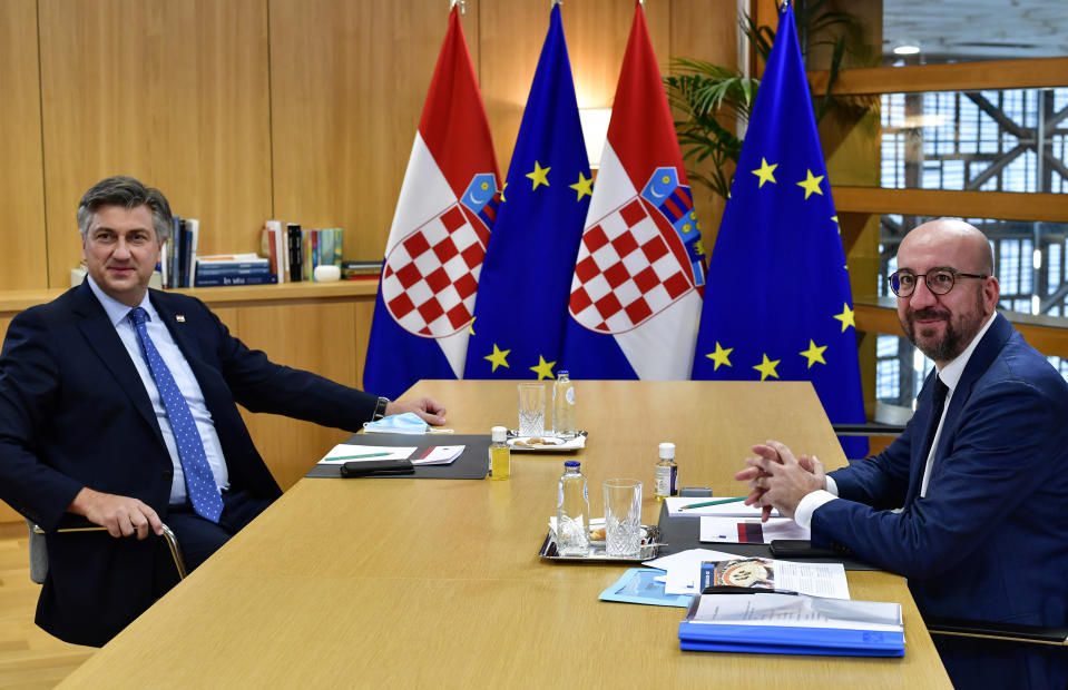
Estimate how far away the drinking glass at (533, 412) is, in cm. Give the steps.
Endpoints: (531, 382), (532, 437)
True span: about 13.6 cm
Apparent span = sqrt((532 - 531)^2 + (437 - 382)^2) = 55 px
Focal length: about 1090 px
Distance from the camera = focal length * true span / apparent span = 1090 * 13.6 / 55 = 269.5 cm
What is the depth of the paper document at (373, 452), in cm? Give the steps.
Endpoints: (323, 457), (416, 449)
True span: about 22.2 cm
Apparent span = sqrt((416 - 323)^2 + (457 - 449)^2) = 93 px
Distance from the camera = focal length * true span / apparent span = 1090 * 22.2 / 93 = 260.2 cm
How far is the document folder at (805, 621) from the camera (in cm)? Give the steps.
Endpoints: (680, 621), (903, 628)
True span: about 30.4 cm
Apparent span = sqrt((903 - 680)^2 + (628 - 621)^2) = 223 px
Distance from the camera = focal length * true span / apparent span = 1090 * 30.4 / 223 = 148.6 cm
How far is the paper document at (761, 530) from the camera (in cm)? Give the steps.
Endpoints: (698, 530), (808, 532)
True span: about 19.8 cm
Apparent span = sqrt((808 - 698)^2 + (532 - 530)^2) = 110 px
Distance from the camera = focal length * true span / apparent span = 1090 * 19.8 / 110 = 196.2 cm
